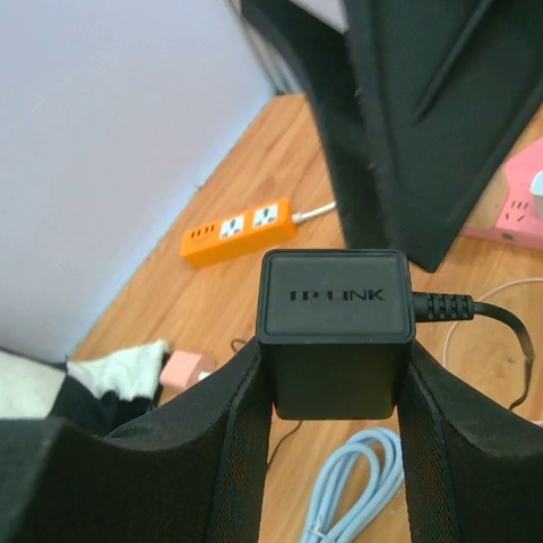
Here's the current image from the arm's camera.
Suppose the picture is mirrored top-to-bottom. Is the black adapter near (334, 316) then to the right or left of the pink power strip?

left

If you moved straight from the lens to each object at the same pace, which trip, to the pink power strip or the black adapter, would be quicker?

the black adapter

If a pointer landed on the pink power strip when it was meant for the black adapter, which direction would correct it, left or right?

left

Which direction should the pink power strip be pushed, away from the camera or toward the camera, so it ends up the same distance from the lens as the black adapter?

toward the camera

